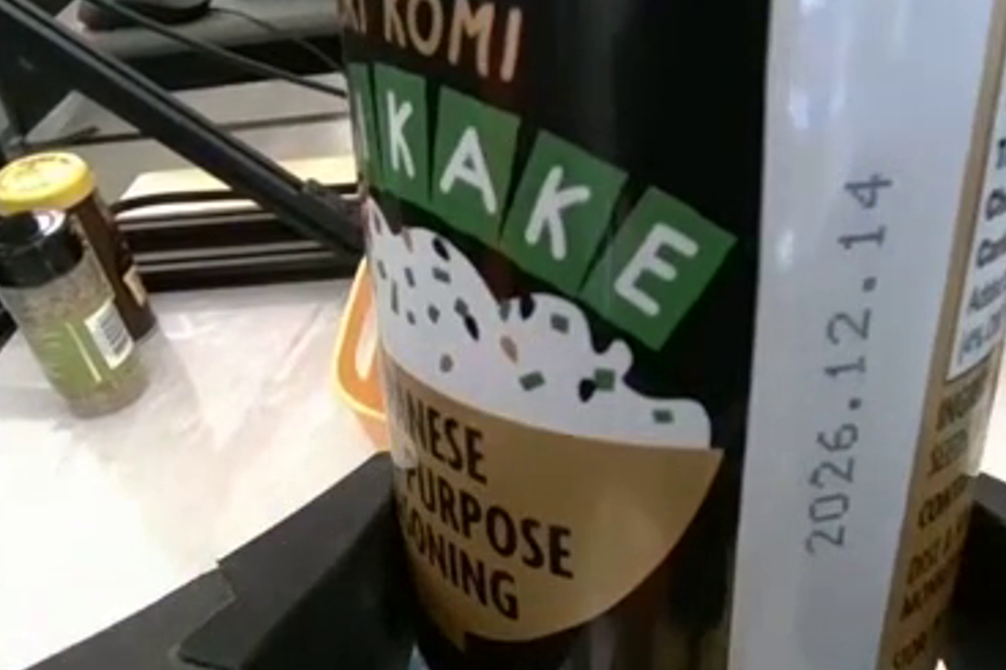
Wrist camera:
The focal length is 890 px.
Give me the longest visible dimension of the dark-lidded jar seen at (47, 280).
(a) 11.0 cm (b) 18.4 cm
(a) 11.0 cm
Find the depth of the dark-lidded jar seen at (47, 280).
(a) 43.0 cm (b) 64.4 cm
(a) 43.0 cm
